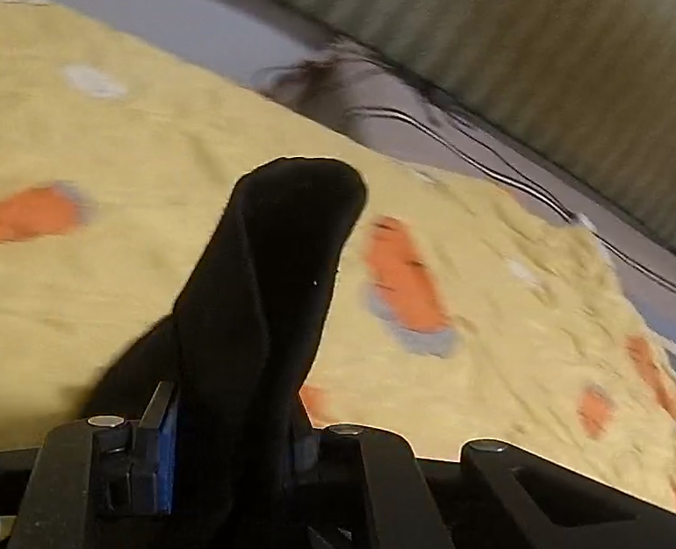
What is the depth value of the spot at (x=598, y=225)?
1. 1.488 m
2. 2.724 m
1
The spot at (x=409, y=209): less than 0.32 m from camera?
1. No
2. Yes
1
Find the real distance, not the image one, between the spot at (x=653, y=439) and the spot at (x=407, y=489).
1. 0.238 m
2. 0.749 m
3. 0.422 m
2
